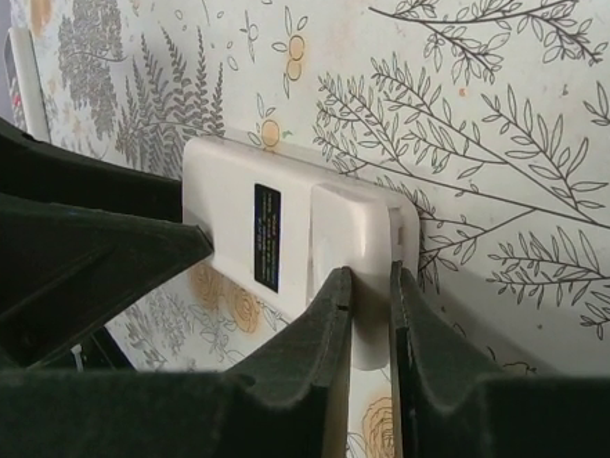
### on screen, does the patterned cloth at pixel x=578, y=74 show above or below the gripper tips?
Above

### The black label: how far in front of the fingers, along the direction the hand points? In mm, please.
43 mm

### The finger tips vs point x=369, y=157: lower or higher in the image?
Lower

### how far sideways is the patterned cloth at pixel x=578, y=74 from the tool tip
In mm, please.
46 mm right

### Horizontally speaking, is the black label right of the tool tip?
No

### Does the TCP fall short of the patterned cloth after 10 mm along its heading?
Yes

